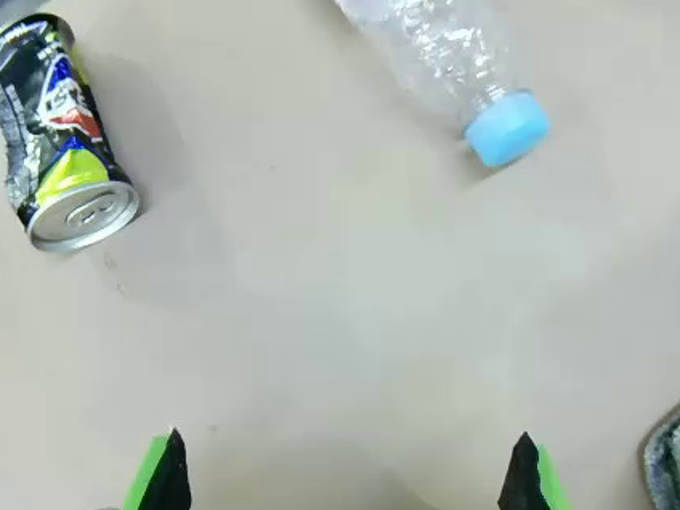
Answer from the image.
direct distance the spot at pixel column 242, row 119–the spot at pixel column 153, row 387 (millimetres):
133
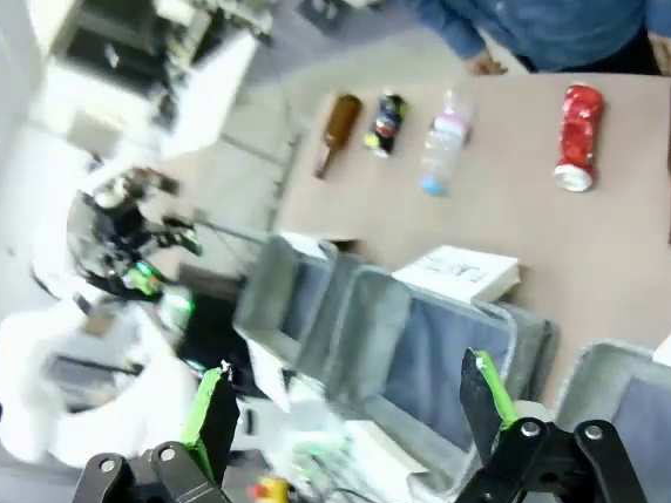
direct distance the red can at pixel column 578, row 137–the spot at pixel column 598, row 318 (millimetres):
202
